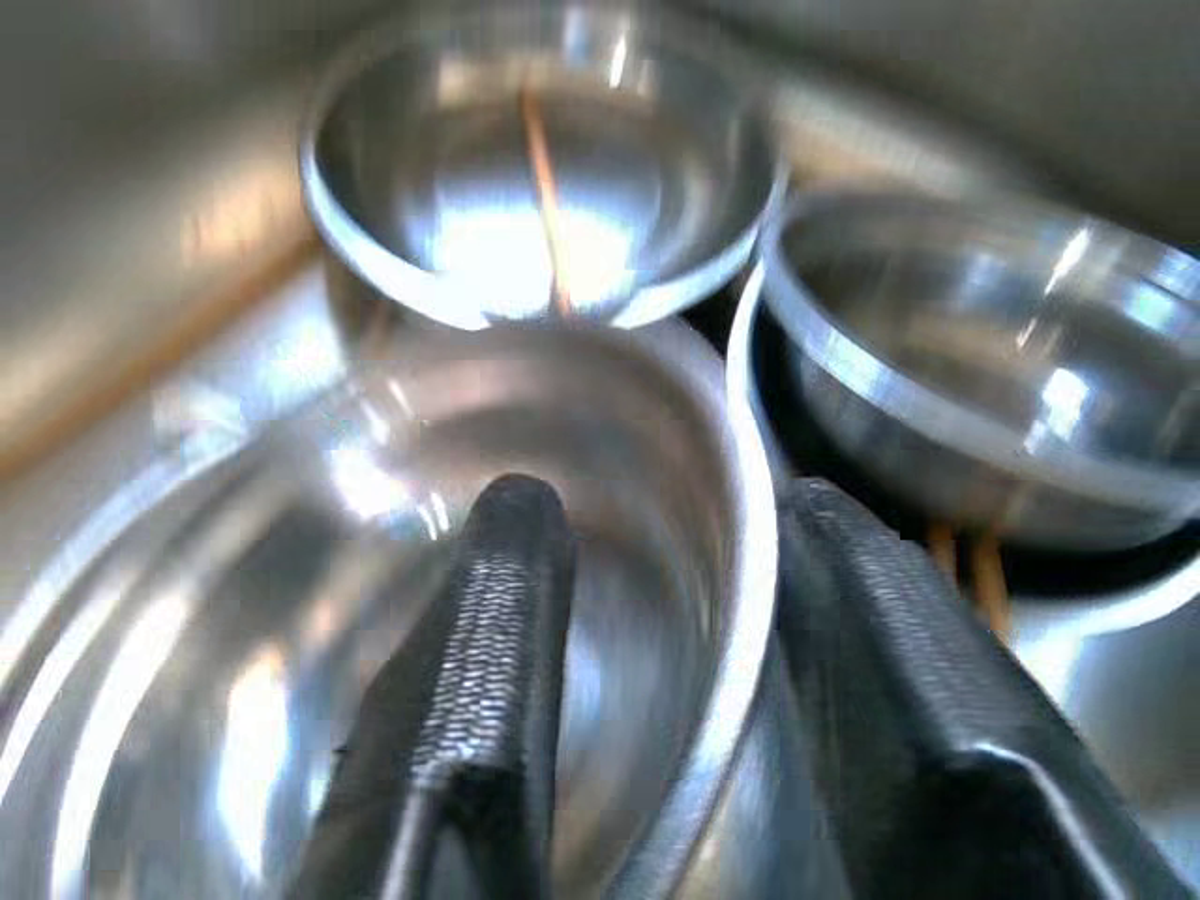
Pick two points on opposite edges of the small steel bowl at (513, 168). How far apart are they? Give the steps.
Real span ≈ 17.9 cm
Opposite edges: (302, 173), (780, 162)
Span in pixels = √((780 - 302)² + (173 - 162)²) = 478 px
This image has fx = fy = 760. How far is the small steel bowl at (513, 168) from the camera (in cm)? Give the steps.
Depth = focal length · real span / span in pixels = 760 · 17.9 / 478 = 28.5 cm
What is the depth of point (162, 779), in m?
0.142
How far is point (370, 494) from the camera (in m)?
0.172
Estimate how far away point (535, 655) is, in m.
0.066
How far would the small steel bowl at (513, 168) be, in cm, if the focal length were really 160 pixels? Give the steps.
Depth = focal length · real span / span in pixels = 160 · 17.9 / 478 = 6.0 cm
